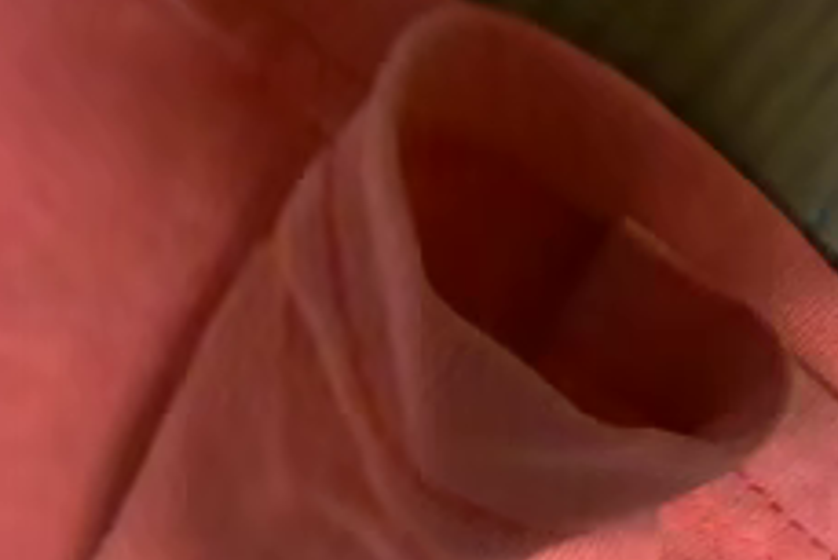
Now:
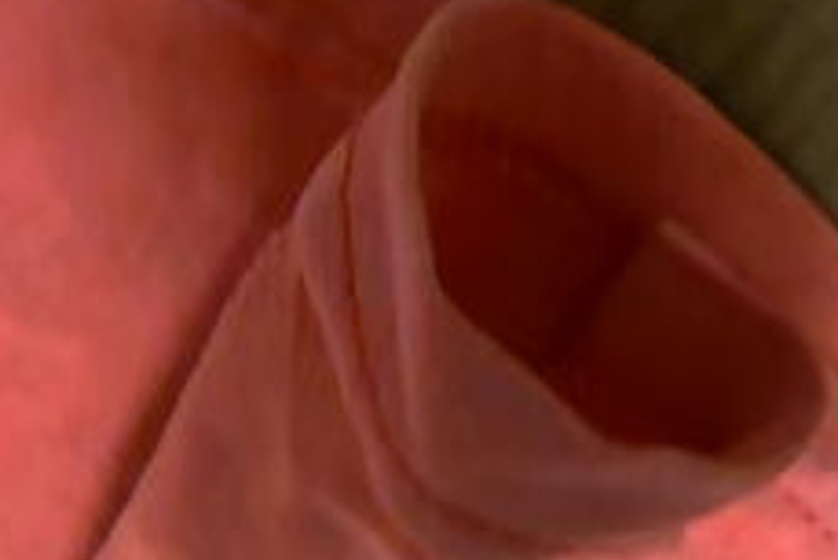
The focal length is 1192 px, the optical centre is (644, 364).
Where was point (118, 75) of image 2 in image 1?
[103, 99]
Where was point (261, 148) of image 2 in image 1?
[241, 169]
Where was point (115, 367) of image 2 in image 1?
[99, 383]
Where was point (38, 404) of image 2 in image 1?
[24, 419]
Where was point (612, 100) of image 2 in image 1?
[579, 122]
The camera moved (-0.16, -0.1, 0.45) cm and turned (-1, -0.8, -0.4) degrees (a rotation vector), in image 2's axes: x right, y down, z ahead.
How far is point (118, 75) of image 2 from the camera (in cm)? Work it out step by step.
Match in image 1: (103, 99)
Lens distortion: small
With the camera's turn undone = (103, 99) rotated by (1, 0.8, 0.4) degrees = (123, 75)
Shift in x = 123 - 118 = 5 px, too small to triangulate
Depth by eye ≈ 11.9 cm
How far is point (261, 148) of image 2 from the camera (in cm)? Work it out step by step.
Match in image 1: (241, 169)
Lens distortion: small
With the camera's turn undone = (241, 169) rotated by (1, 0.8, 0.4) degrees = (260, 146)
Shift in y = 146 - 148 = -2 px, too small to triangulate
Depth by eye ≈ 12.0 cm
